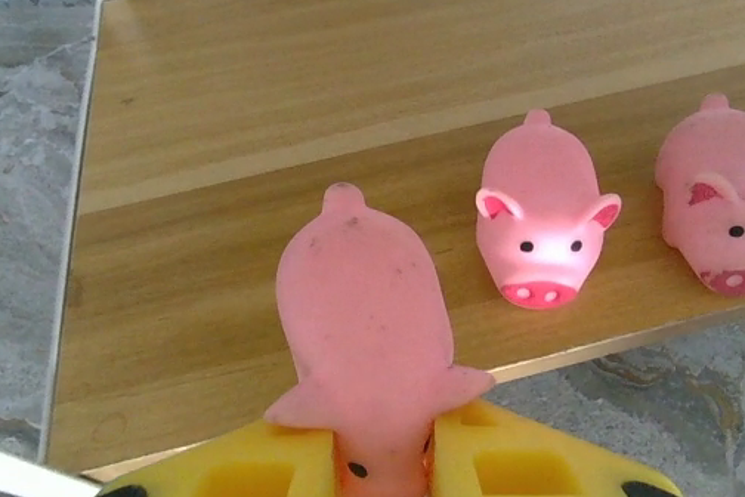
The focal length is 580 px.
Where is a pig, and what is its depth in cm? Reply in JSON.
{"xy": [738, 204], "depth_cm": 13.1}
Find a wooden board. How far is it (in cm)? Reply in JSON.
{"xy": [373, 67], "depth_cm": 20.9}
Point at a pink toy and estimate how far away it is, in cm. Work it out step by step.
Position in the image: (544, 218)
Edges: (484, 162), (592, 269)
Size in the image = sqrt((592 - 484)^2 + (269 - 162)^2) = 152 px
Physical size ≈ 3.8 cm
Distance from the camera = focal length * physical size / size in the image = 580 * 3.8 / 152 = 14.5 cm
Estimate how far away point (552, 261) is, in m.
0.134
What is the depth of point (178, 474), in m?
0.067
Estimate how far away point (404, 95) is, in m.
0.199
